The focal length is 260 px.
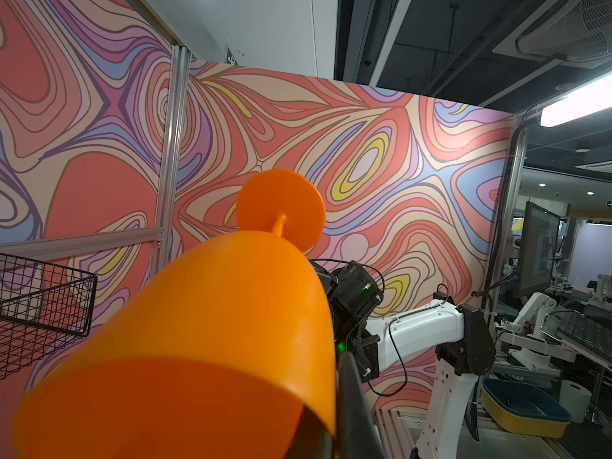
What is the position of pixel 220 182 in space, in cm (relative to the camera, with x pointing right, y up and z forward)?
(-25.3, 13.5, 80.1)

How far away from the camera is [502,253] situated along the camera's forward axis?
0.733m

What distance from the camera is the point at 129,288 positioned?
2.451 ft

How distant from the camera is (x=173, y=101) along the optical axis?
778 millimetres

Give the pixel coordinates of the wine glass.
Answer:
[217,337]

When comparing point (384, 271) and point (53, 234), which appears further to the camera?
point (384, 271)

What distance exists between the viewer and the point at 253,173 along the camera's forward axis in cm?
78.7

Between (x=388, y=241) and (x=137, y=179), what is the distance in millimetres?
715

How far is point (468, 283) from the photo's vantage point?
2.542 ft

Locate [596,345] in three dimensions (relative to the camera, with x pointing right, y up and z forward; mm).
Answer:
(660, -246, 528)

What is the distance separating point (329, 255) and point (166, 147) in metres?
0.567

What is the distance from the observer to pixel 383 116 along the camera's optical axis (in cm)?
73.8

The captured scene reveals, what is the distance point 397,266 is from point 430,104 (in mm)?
465

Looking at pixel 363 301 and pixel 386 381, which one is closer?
pixel 363 301

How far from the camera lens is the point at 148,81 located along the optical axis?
70.0 cm

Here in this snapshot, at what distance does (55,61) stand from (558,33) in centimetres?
291.0

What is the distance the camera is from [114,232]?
642 millimetres

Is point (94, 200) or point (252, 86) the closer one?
point (94, 200)
